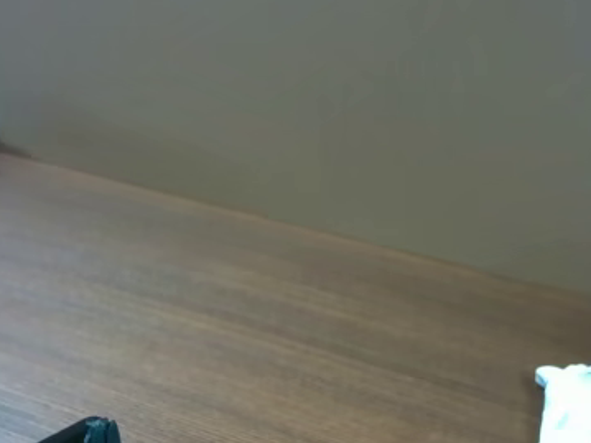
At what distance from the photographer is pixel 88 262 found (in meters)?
0.543

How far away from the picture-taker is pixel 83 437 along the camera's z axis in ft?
0.288

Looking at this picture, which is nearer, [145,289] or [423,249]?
[145,289]

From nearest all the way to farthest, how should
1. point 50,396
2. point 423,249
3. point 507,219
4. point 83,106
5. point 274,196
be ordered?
point 50,396
point 507,219
point 423,249
point 274,196
point 83,106

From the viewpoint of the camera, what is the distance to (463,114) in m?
0.546

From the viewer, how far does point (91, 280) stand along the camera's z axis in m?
0.511

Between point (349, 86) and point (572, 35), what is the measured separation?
0.227 metres

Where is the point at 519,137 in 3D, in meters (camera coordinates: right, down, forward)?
(0.232, -0.087, 0.532)

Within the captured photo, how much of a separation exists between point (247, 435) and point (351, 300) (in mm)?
199

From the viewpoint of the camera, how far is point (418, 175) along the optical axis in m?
0.589

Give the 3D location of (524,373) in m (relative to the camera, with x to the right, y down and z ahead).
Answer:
(0.193, 0.128, 0.423)

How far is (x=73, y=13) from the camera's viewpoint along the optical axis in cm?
68.7

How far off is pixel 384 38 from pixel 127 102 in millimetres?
337

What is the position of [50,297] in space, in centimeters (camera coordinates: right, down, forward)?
(-20.6, 6.5, 48.2)

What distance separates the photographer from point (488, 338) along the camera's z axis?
467mm

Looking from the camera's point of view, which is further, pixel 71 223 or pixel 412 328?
pixel 71 223

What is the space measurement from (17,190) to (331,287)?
1.366 feet

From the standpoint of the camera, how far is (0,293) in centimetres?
48.0

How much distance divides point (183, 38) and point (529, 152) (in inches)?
15.97

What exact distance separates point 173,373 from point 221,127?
1.138ft

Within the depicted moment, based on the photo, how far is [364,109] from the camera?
0.586 metres

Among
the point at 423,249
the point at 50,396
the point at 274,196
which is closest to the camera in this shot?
the point at 50,396

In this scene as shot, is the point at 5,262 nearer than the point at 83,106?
Yes
